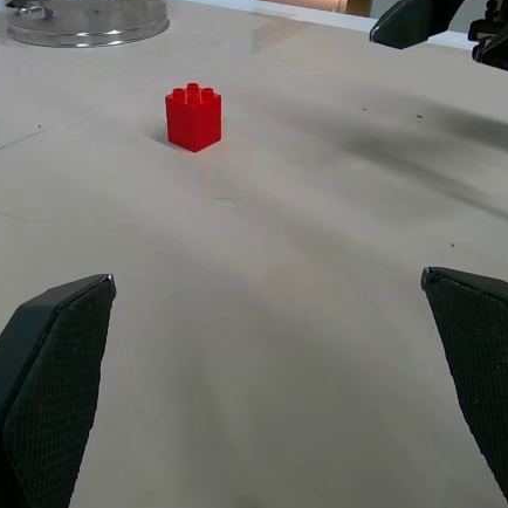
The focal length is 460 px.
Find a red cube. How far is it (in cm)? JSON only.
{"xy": [193, 117], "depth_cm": 33.1}
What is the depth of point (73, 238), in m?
0.262
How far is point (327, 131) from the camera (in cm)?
37.8
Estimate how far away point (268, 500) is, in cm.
15.4
